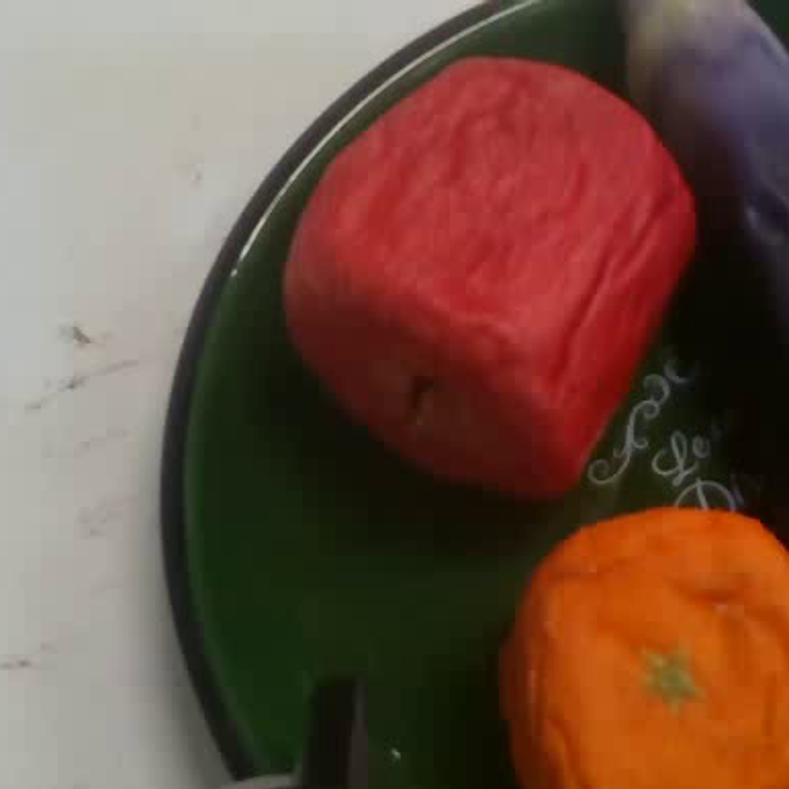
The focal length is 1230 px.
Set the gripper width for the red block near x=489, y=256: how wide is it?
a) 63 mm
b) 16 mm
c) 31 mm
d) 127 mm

a

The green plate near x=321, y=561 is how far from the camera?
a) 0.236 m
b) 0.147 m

a

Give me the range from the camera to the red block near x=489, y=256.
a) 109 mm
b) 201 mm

b

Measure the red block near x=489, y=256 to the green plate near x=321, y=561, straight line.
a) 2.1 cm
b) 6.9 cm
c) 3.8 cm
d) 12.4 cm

b

